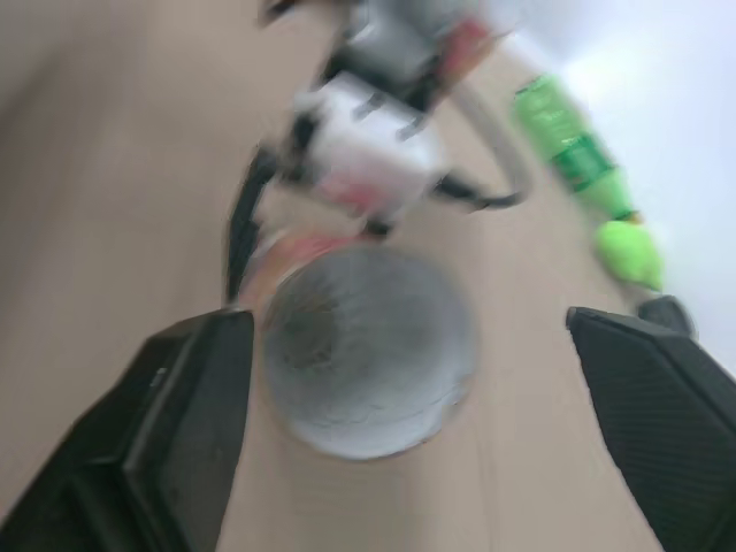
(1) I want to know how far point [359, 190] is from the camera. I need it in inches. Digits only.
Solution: 6.8
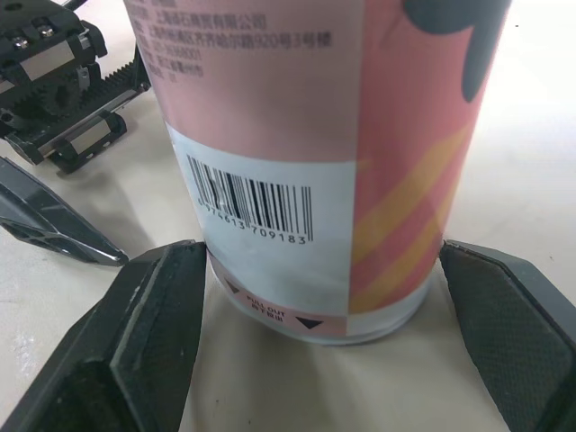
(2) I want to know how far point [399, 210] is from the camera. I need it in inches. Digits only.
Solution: 2.4
